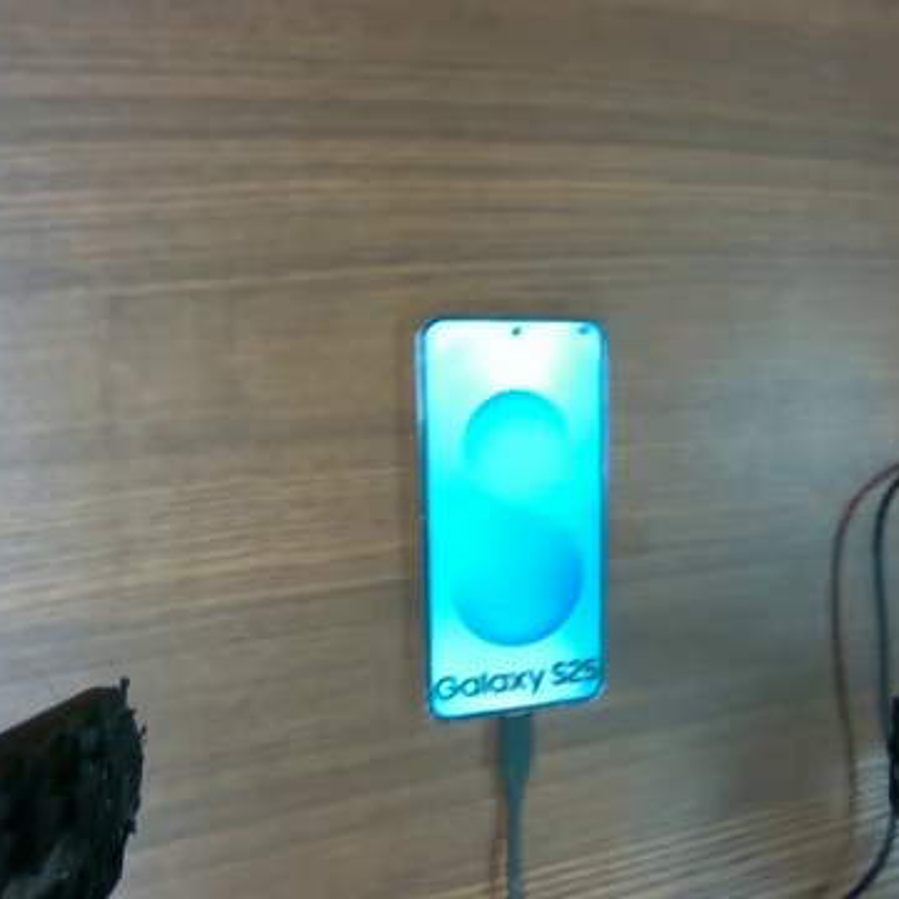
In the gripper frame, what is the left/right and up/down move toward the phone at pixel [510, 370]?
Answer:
Left by 0.3 inches; down by 1.2 inches
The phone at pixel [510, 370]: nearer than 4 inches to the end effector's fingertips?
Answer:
No
